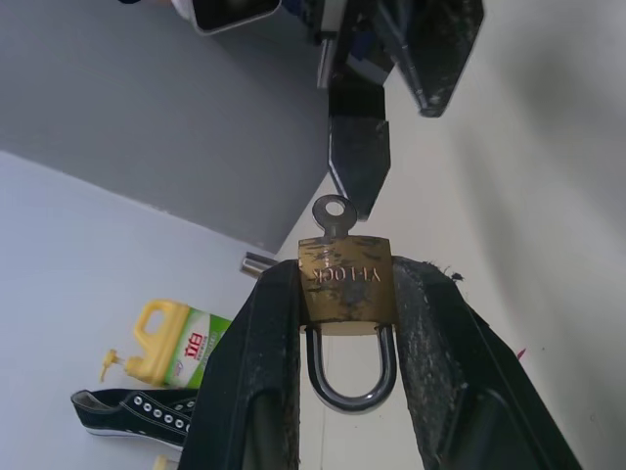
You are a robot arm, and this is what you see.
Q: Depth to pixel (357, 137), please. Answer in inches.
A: 5.6
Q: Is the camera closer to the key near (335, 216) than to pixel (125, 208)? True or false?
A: true
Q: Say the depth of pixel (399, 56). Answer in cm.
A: 11.2
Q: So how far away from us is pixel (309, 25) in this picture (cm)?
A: 14.5
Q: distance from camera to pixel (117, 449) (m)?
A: 0.557
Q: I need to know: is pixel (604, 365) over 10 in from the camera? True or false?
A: false
